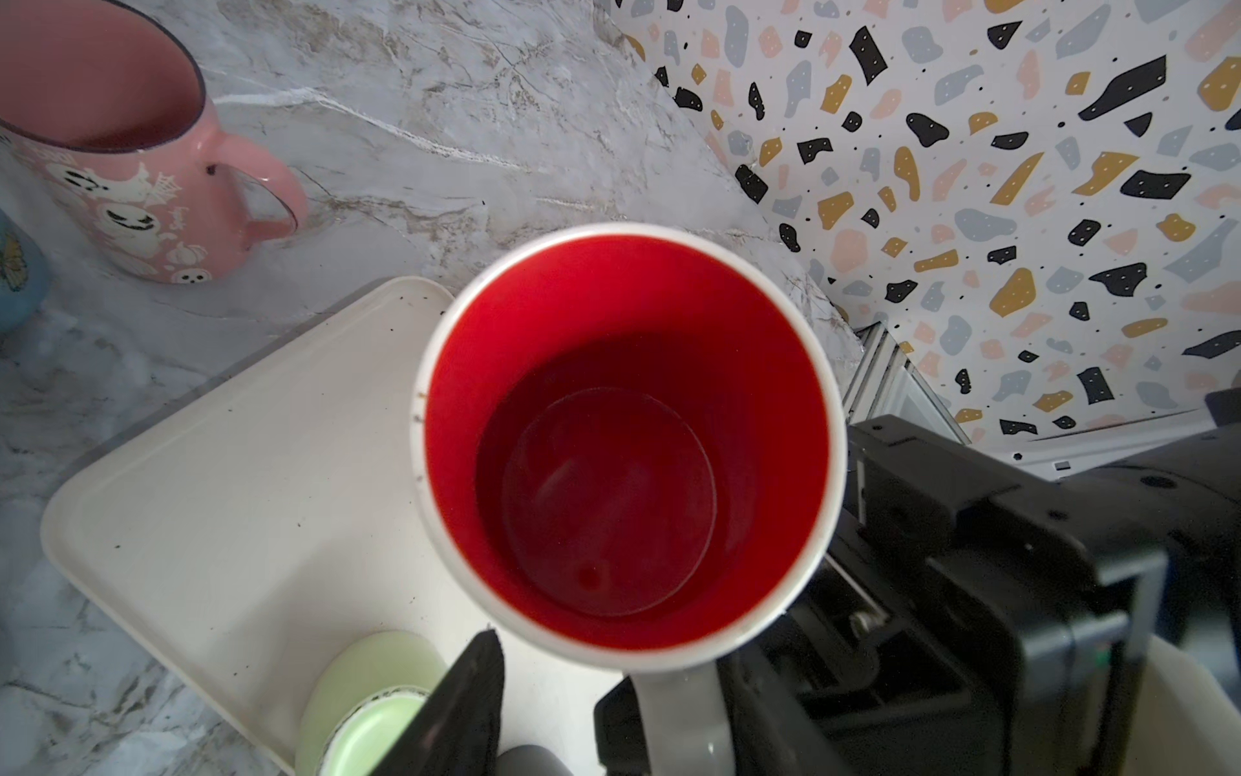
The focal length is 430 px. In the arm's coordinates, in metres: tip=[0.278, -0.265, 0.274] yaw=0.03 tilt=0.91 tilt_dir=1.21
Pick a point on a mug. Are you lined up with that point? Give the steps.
Mug: at (110, 119)
Spot straight below the gripper: (448, 606)
Offset right in the image ≈ -0.221 m
Offset up in the image ≈ 0.248 m
Image right, in the arm's axes = (cos(yaw), sin(yaw)) = (cos(0.03), sin(0.03)) = (1.000, 0.030)
Image up, in the arm's axes = (-sin(yaw), cos(yaw)) = (-0.030, 1.000)
Move = offset right × image right + offset up × image up = -0.221 × (1.000, 0.030) + 0.248 × (-0.030, 1.000) = (-0.228, 0.241) m
New position = tip + move = (0.278, -0.265) + (-0.228, 0.241) = (0.050, -0.024) m
Distance to move = √((-0.228)² + 0.241²) = 0.332 m
Lined up (within 0.02 m)? 0.332 ≥ 0.02, so no
